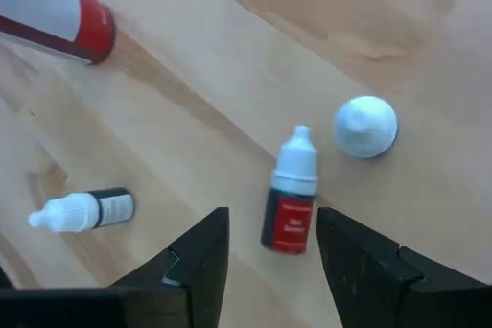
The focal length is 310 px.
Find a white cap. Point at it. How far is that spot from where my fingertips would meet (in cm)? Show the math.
Where the fingertips would meet: pixel (279, 225), depth ≈ 10.9 cm
White cap: pixel (364, 126), depth ≈ 9.9 cm
Ahead = object depth - fingertip depth = 9.9 - 10.9 = -1.0 cm
Right of the fingertips ≈ 2.6 cm
Down from the fingertips ≈ -3.3 cm
Distance = √(ahead² + right² + down²) = √((-1.0)² + 2.6² + (-3.3)²) = 4.3 cm
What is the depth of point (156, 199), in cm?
16.1
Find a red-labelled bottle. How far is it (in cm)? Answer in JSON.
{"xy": [290, 203], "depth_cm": 11.5}
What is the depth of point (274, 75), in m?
0.133
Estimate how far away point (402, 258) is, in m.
0.070
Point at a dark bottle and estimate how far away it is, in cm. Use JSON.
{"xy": [84, 210], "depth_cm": 14.3}
